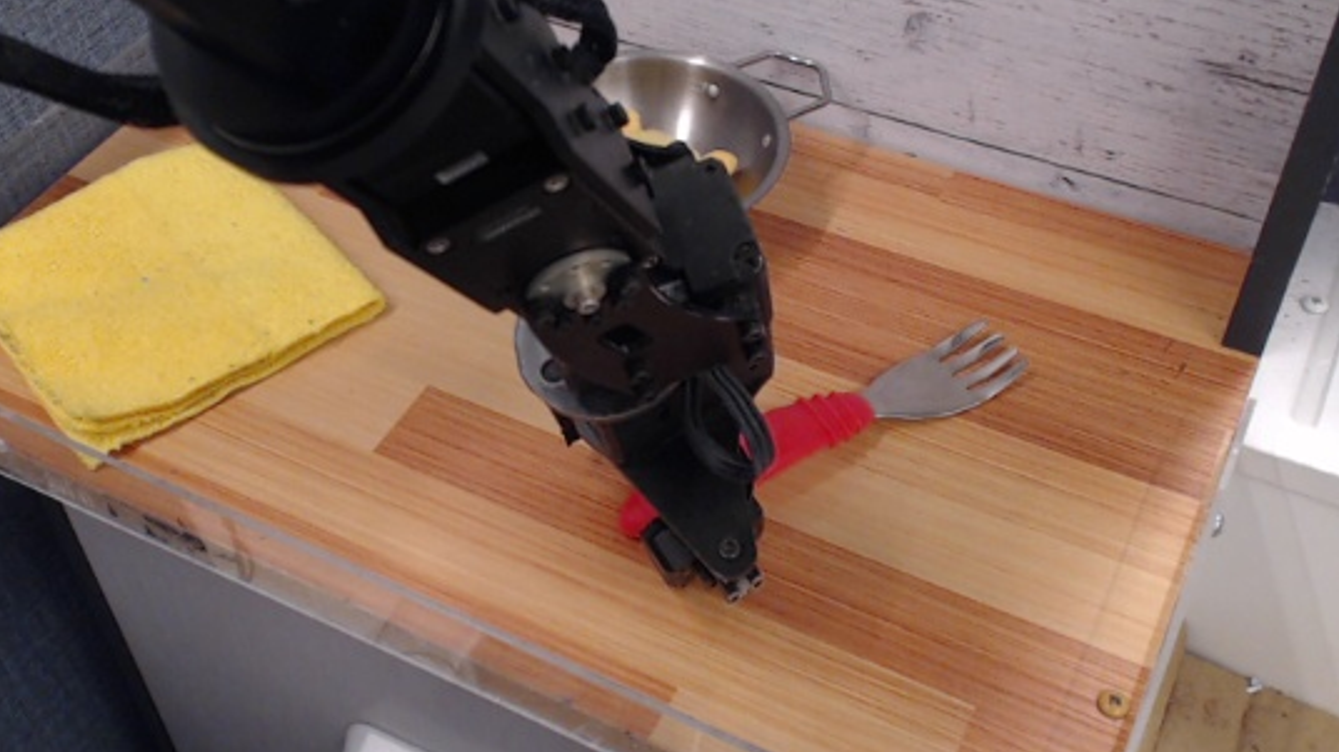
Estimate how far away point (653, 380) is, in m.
0.307
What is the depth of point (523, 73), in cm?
22.0
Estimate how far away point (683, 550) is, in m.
0.372
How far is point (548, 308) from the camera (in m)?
0.263
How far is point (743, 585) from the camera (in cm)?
37.4
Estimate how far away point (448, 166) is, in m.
0.231
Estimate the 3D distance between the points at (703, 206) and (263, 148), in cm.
12.1
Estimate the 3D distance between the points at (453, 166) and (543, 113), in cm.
1.7
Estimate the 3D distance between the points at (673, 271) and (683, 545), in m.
0.098
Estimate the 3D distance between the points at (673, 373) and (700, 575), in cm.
9.4
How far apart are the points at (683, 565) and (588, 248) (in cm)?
13.7
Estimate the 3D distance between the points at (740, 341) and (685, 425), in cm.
6.9
